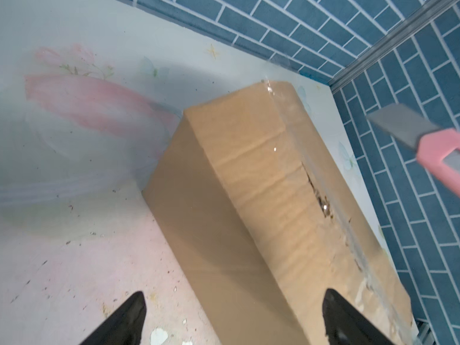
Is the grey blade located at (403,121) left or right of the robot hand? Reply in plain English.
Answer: In the photo, the grey blade located at (403,121) is found to the right of the gripper.
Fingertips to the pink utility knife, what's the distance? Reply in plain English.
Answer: From the fingertips, the distance to the pink utility knife comes to 16 cm.
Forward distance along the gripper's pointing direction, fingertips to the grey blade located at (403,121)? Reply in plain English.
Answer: The forward distance from the fingertips along the approach axis to the grey blade located at (403,121) is 8 cm.
